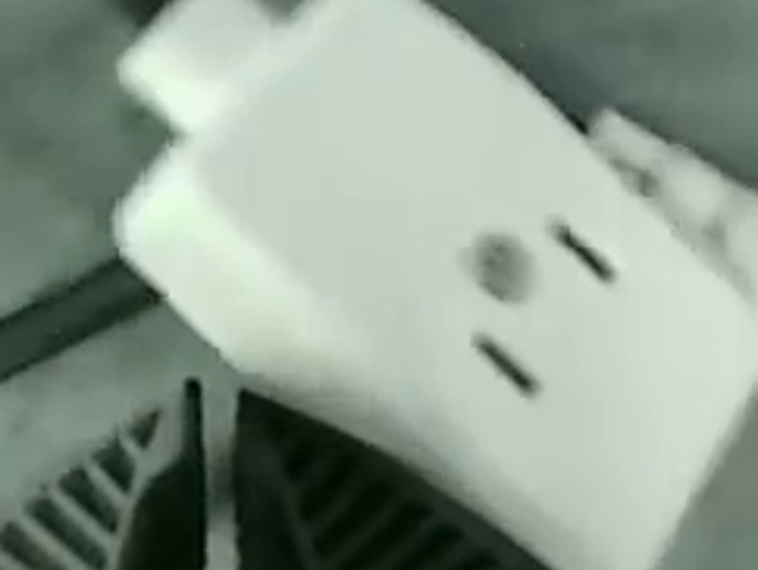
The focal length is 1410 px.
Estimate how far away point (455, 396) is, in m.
0.108
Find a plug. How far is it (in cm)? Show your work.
Position in the image: (374, 214)
Edge pixels: (320, 416), (535, 93)
Span in the image = √((535 - 320)² + (416 - 93)²) = 388 px
Actual span ≈ 3.1 cm
Depth = focal length · actual span / span in the image = 1410 · 3.1 / 388 = 11.3 cm
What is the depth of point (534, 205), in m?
0.114
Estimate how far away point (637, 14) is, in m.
0.131
